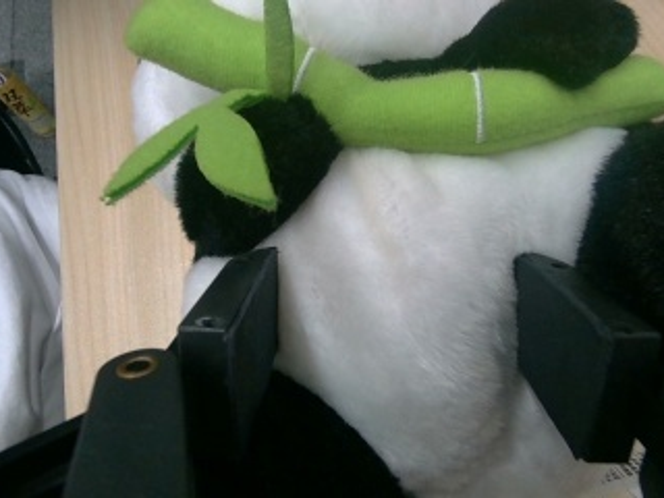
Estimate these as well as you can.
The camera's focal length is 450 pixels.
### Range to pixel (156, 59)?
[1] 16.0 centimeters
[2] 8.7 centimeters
2

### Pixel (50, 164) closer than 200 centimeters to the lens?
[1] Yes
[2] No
1

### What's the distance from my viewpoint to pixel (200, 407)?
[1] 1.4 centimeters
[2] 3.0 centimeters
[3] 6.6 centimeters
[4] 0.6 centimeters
3

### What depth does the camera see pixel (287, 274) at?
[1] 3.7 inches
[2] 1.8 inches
1

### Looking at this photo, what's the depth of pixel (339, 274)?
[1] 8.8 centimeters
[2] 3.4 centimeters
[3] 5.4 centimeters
1

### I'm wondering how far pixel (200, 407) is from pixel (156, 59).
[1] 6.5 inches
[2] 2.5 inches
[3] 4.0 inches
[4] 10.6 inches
2

